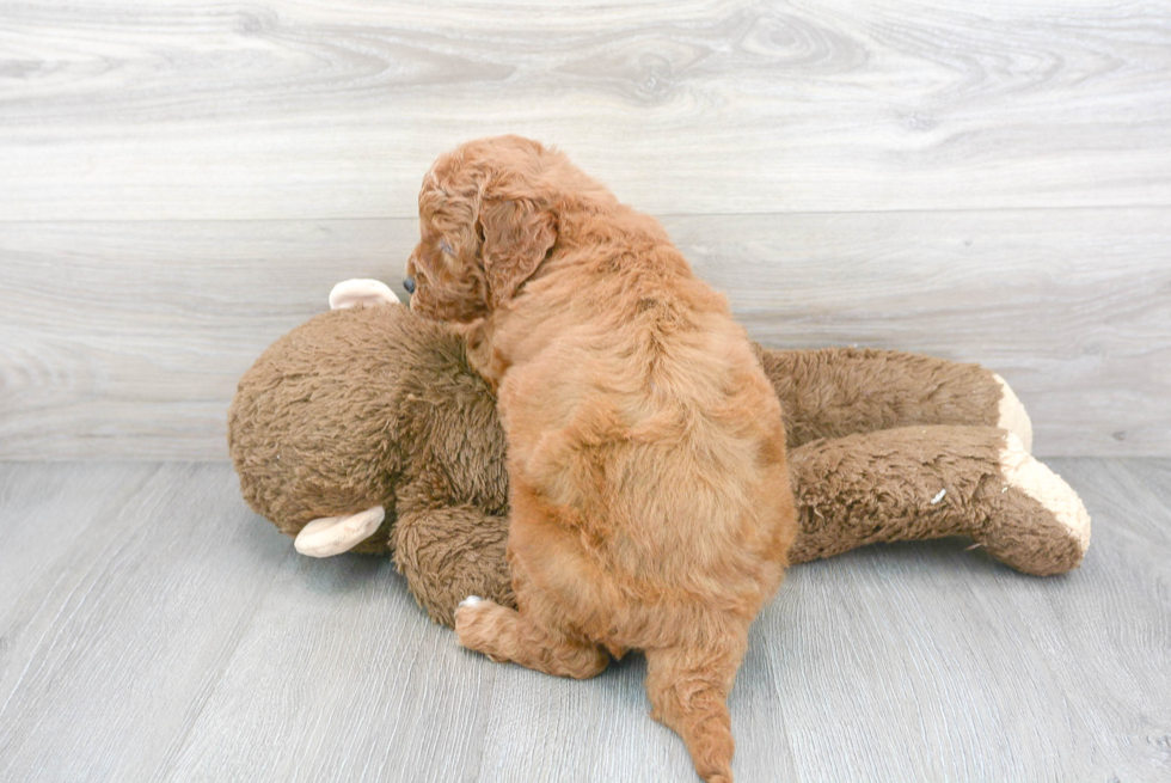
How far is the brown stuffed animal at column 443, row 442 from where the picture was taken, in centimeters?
It's 67.8 cm away.
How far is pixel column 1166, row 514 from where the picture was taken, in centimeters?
It's 76.8 cm away.
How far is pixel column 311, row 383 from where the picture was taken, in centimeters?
It's 67.8 cm away.
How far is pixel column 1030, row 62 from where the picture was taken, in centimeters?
It's 71.9 cm away.
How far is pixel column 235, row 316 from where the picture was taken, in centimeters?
It's 79.9 cm away.
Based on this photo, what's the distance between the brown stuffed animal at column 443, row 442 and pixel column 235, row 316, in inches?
Approximately 8.8 in.
